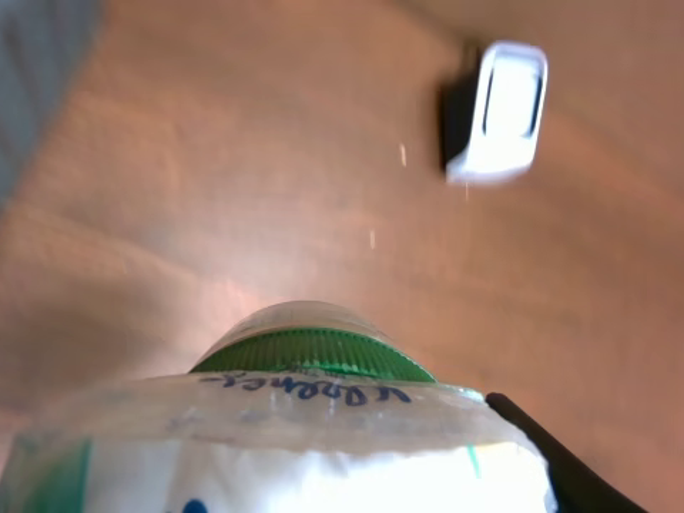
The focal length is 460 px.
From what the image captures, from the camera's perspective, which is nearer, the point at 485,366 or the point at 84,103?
the point at 84,103

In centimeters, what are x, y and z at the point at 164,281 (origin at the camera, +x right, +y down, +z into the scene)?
(-16.4, 2.3, 41.5)

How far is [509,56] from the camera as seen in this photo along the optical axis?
1.604 ft

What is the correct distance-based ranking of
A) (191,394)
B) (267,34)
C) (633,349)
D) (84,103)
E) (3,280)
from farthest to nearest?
(633,349) → (267,34) → (84,103) → (3,280) → (191,394)

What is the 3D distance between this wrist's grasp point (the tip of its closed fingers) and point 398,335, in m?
0.426

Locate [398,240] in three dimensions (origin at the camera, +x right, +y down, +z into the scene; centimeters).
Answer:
(6.1, -1.8, 52.3)

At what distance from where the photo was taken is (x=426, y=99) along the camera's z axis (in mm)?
555

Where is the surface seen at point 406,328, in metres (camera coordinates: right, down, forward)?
(0.070, 0.079, 0.518)

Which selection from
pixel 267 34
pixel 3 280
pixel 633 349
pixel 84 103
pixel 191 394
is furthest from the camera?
pixel 633 349

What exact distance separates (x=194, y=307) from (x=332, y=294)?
14.1cm

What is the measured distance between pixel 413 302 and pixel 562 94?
0.343 meters

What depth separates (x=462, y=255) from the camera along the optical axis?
0.557 metres

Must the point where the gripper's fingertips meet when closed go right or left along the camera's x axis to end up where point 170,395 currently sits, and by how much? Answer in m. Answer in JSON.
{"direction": "left", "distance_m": 0.018}

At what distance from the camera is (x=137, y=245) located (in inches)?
16.03

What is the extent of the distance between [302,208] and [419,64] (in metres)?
0.234

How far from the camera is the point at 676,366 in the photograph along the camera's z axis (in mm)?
698

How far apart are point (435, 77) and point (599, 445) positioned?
51.2cm

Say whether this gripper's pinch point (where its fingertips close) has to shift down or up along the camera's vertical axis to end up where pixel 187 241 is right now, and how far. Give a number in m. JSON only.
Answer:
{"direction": "up", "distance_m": 0.048}

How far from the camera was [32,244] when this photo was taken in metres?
0.371

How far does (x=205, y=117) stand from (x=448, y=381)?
15.18 inches

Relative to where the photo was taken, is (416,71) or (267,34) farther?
(416,71)

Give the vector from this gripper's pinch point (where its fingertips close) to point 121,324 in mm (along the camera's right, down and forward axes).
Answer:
(-187, 26, 301)

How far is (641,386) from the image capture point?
665 mm

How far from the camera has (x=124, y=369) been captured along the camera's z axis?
1.294 feet

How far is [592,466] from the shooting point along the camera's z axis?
614mm

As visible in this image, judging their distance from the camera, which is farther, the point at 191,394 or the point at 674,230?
the point at 674,230

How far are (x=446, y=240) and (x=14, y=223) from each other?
436 mm
